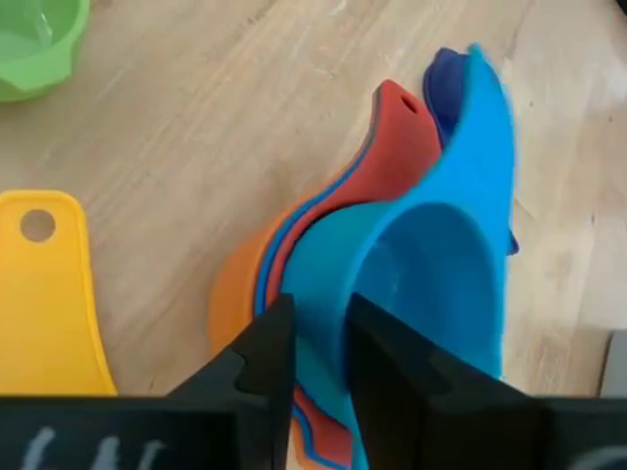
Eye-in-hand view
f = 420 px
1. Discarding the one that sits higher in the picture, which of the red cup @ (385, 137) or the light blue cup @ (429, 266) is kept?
the light blue cup
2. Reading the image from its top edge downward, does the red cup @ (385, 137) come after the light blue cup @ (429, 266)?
no
